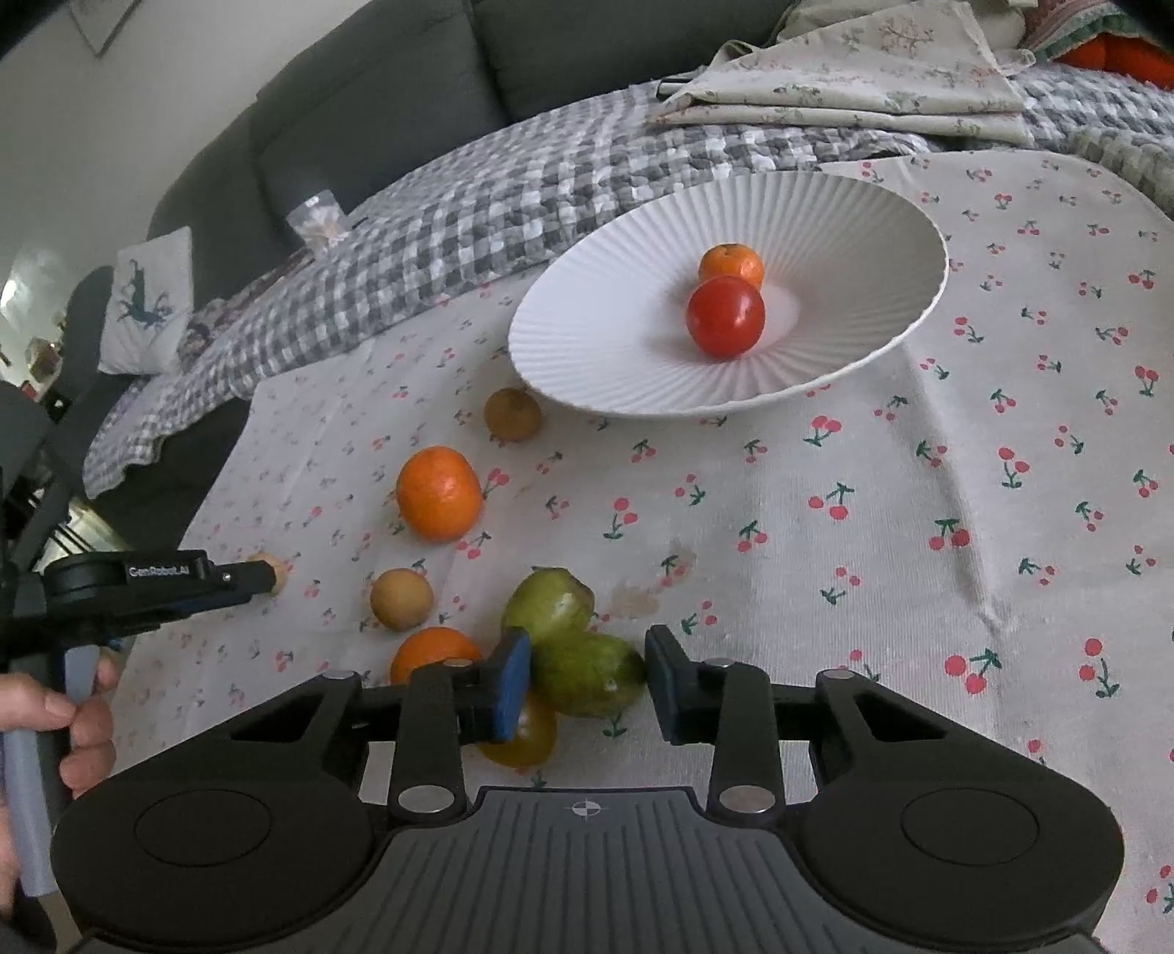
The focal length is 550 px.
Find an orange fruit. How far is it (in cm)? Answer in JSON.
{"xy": [438, 492], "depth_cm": 23.0}
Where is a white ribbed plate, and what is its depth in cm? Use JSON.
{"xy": [858, 263], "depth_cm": 22.1}
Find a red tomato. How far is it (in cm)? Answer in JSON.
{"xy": [727, 312], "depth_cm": 22.2}
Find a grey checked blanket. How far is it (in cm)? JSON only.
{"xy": [499, 207], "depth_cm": 40.5}
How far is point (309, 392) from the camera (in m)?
0.478
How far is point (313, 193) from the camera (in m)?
0.887
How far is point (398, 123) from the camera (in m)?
0.771
